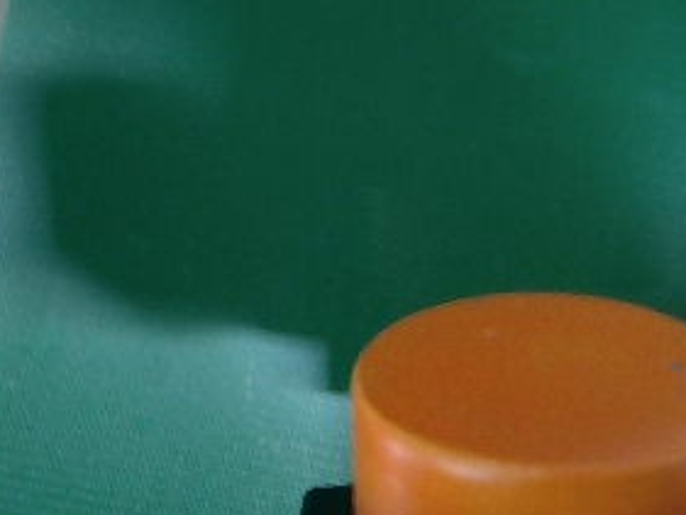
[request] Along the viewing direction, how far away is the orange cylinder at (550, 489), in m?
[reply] 0.120
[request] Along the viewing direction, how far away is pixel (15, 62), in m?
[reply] 0.186
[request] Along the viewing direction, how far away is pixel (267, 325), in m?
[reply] 0.195
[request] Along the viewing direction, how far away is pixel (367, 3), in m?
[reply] 0.180
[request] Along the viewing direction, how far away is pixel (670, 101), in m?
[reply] 0.181
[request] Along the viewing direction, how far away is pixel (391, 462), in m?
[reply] 0.129
